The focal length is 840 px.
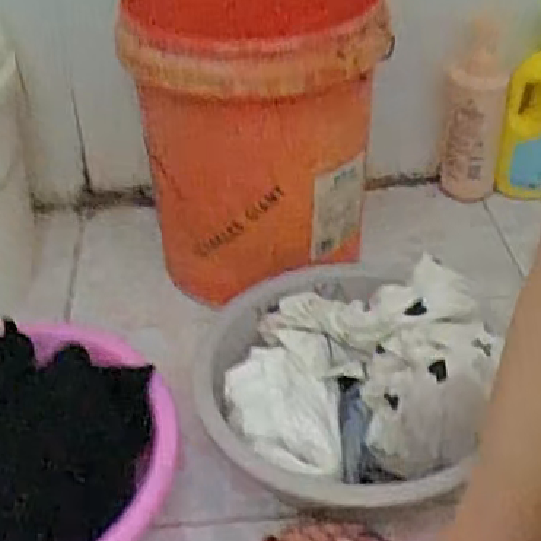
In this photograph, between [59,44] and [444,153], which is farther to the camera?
[444,153]

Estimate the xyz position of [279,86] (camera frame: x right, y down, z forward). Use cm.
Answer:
(0.9, -18.7, 84.7)

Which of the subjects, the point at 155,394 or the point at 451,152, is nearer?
the point at 155,394

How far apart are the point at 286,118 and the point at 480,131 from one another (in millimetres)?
428

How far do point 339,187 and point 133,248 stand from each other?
13.67 inches

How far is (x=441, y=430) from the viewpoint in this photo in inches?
29.28

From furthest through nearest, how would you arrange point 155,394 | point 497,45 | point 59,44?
point 497,45
point 59,44
point 155,394

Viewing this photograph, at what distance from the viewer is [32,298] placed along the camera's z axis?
106.3 centimetres

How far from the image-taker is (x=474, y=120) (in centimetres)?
120.8

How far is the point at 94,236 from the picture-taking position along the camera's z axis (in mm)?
1160

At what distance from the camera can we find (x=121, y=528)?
68.6 cm

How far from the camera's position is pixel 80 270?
1.099 m

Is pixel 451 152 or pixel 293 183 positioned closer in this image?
pixel 293 183

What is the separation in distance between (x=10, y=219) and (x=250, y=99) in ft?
1.109

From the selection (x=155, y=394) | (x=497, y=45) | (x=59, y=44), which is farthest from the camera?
(x=497, y=45)

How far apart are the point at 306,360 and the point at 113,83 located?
0.418 meters

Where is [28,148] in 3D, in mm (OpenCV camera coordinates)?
(-326, -165, 1118)

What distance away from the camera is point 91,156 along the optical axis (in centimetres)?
116.1

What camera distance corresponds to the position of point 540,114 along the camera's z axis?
1.151m

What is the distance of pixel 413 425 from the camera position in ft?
2.500

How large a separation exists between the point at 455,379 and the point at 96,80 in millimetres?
560

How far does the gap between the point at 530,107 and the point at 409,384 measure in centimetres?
55.7

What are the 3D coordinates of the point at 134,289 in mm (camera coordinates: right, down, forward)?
(-176, 25, 1091)
